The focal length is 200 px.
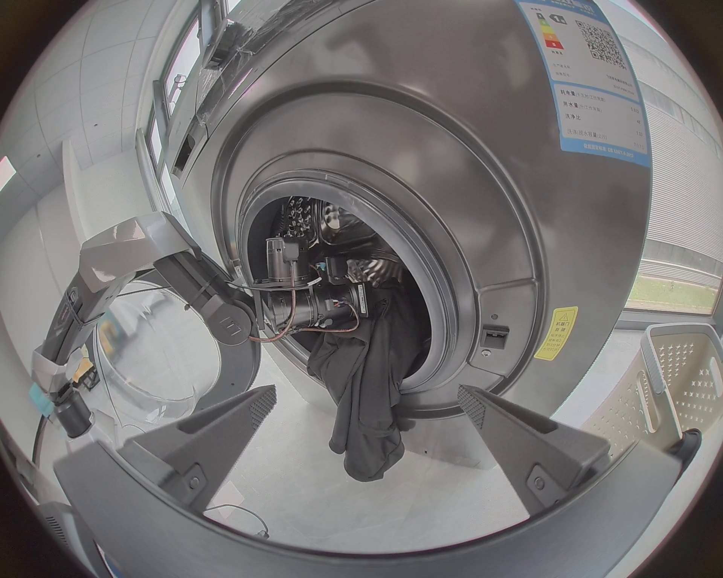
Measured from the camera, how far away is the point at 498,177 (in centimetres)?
8.4

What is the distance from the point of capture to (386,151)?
10.9 cm

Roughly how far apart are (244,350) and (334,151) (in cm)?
38.2

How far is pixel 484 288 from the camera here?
0.129 metres

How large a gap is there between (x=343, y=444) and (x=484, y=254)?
1.129 feet

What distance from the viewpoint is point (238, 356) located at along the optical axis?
0.346 m

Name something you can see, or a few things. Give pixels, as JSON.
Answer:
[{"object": "hanging cloth", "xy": [368, 406]}]

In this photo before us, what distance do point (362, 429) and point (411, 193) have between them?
0.317m

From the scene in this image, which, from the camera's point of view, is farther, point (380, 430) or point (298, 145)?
point (380, 430)

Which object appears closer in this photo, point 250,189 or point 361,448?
point 250,189

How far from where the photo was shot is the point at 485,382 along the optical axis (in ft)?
0.557

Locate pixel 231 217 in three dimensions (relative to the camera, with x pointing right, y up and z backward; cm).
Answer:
(-18.6, 10.1, -23.8)

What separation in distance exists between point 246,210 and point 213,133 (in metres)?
0.106

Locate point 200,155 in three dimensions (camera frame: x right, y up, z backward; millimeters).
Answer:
(-225, 186, -189)

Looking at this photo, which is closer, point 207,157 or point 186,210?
point 207,157

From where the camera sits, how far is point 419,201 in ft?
0.396

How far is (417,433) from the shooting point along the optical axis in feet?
1.035

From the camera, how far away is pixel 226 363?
0.341 meters
